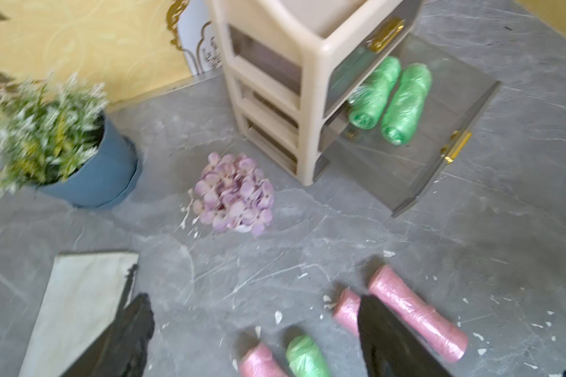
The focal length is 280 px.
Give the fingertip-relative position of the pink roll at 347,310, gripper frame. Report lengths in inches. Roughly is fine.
4 in right, 8 in down and 6 in forward.
